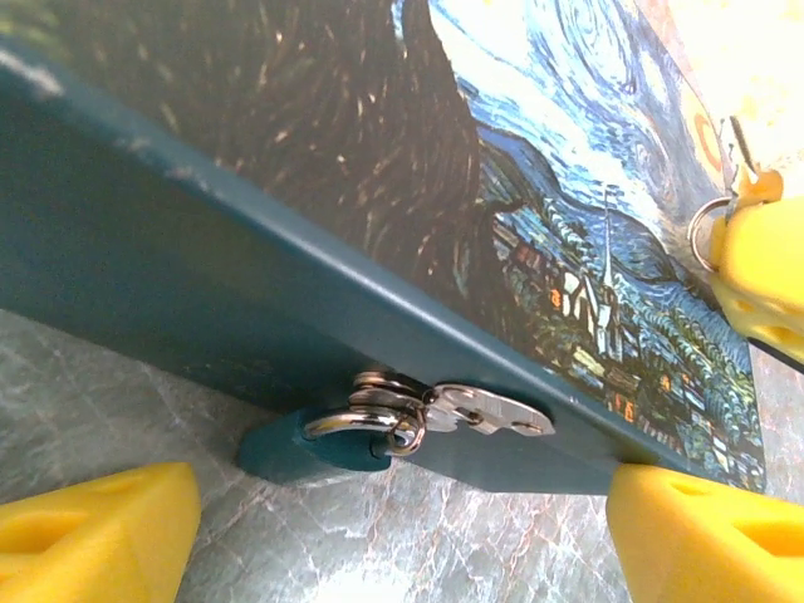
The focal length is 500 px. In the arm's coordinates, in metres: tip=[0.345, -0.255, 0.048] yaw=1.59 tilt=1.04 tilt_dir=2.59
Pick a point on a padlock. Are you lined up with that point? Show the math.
Padlock: at (314, 449)
Going straight down, the gripper lands at: (303, 486)
Offset right in the image ≈ -0.016 m (measured parallel to the ground, though from here the point appears right of the landing spot)
Offset up in the image ≈ 0.006 m
Image right, in the arm's axes = (cos(yaw), sin(yaw)) = (cos(1.59), sin(1.59)) = (-0.019, 1.000)
Image up, in the arm's axes = (-sin(yaw), cos(yaw)) = (-1.000, -0.019)
Move = offset right · image right + offset up · image up = -0.016 · (-0.019, 1.000) + 0.006 · (-1.000, -0.019) = (-0.006, -0.016) m
Target = tip + move = (0.345, -0.255) + (-0.006, -0.016) = (0.339, -0.271) m
Distance to move = √((-0.006)² + (-0.016)²) = 0.017 m
Lined up (within 0.02 m)? 0.017 < 0.02, so yes
